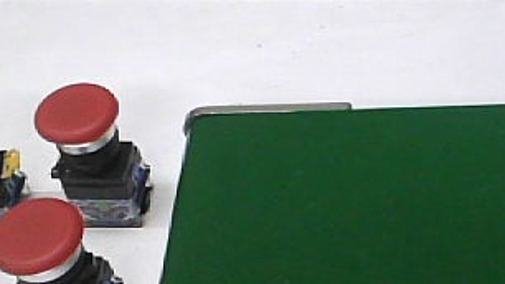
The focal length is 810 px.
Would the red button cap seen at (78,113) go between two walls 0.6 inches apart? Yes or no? no
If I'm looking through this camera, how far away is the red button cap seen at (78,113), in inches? ~14.8 inches
